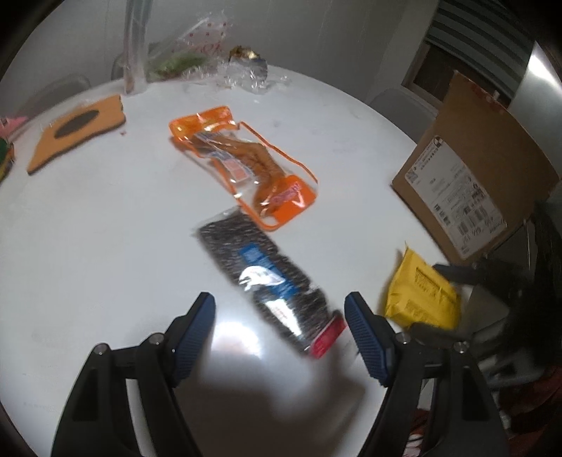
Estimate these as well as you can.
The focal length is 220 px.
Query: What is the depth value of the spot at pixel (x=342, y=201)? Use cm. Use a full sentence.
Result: Looking through the camera, the spot at pixel (x=342, y=201) is about 21.2 cm away.
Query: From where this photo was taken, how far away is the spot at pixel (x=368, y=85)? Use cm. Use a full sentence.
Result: The distance from the camera to the spot at pixel (x=368, y=85) is 145.5 cm.
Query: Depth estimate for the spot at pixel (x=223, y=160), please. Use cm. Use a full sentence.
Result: The estimated depth of the spot at pixel (x=223, y=160) from the camera is 19.1 cm.
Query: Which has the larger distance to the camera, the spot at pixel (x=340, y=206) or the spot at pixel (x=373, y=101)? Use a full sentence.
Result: Of the spot at pixel (x=340, y=206) and the spot at pixel (x=373, y=101), the one sitting further away is the spot at pixel (x=373, y=101).
